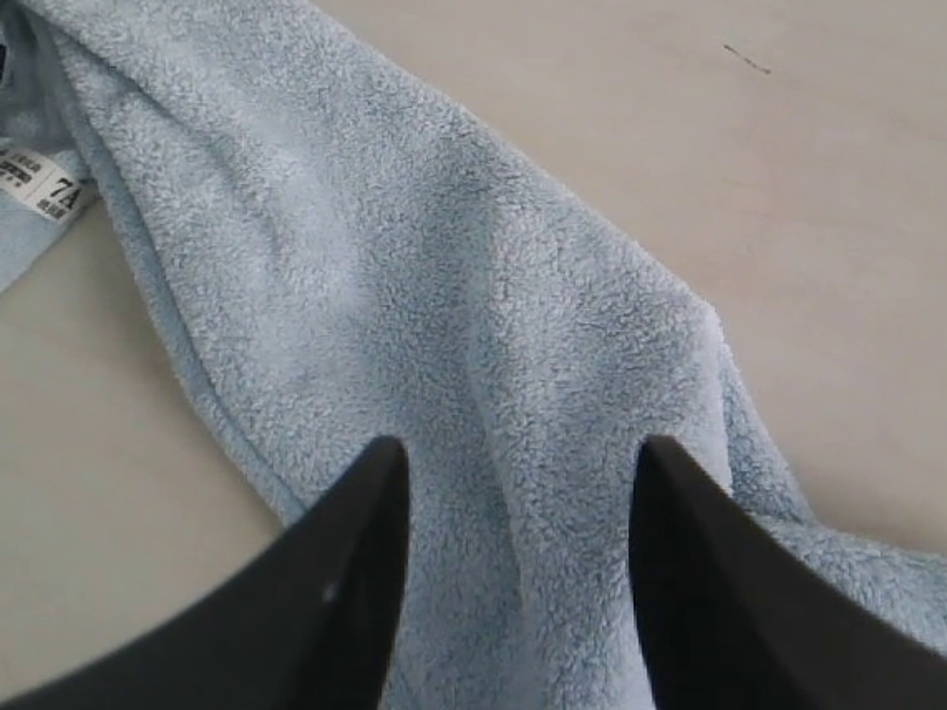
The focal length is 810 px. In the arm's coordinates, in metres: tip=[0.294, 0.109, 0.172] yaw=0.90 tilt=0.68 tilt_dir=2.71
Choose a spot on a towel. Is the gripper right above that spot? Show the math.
Towel: at (415, 312)
Going straight down, the gripper lands at: (611, 516)
Gap right in the picture ≈ -0.068 m
Gap up in the picture ≈ 0.069 m
Picture right, in the arm's axes = (cos(yaw), sin(yaw)) = (cos(0.90), sin(0.90)) = (0.622, 0.783)
Picture up, in the arm's axes = (-sin(yaw), cos(yaw)) = (-0.783, 0.622)
Move = gap right · picture right + gap up · picture up = -0.068 · (0.622, 0.783) + 0.069 · (-0.783, 0.622) = (-0.096, -0.010) m
New position = tip + move = (0.294, 0.109) + (-0.096, -0.010) = (0.198, 0.099) m
Distance to move = √((-0.096)² + (-0.010)²) = 0.097 m
Lined up (within 0.02 m)? 0.097 ≥ 0.02, so no
